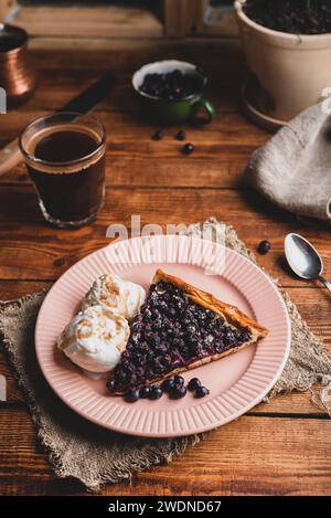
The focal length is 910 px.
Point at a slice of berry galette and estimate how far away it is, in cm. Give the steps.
Position in the image: (180, 334)
Opposite edges: (111, 373), (237, 308)
Span in pixels = √((237 − 111)² + (373 − 308)²) = 142 px
Real span ≈ 12.2 cm
Distance from the camera = focal length × real span ÷ span in pixels = 910 × 12.2 ÷ 142 = 78.2 cm
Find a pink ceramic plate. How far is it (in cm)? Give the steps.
Position in the image: (219, 377)
Opposite edges: (35, 344), (289, 330)
Span in pixels = √((289 − 35)² + (344 − 330)²) = 254 px
Real span ≈ 21.7 cm
Distance from the camera = focal length × real span ÷ span in pixels = 910 × 21.7 ÷ 254 = 77.7 cm
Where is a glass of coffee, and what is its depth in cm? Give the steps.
Position in the image: (66, 166)
Opposite edges: (57, 113), (75, 226)
Span in pixels = √((75 − 57)² + (226 − 113)²) = 114 px
Real span ≈ 11.4 cm
Distance from the camera = focal length × real span ÷ span in pixels = 910 × 11.4 ÷ 114 = 91.0 cm
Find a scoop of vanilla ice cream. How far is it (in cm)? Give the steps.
Position in the image: (95, 339)
Opposite edges: (66, 355), (127, 321)
Span in pixels = √((127 − 66)² + (355 − 321)²) = 70 px
Real span ≈ 5.8 cm
Distance from the camera = focal length × real span ÷ span in pixels = 910 × 5.8 ÷ 70 = 75.4 cm
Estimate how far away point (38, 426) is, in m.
0.75
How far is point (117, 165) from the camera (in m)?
1.01
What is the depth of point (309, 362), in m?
0.79
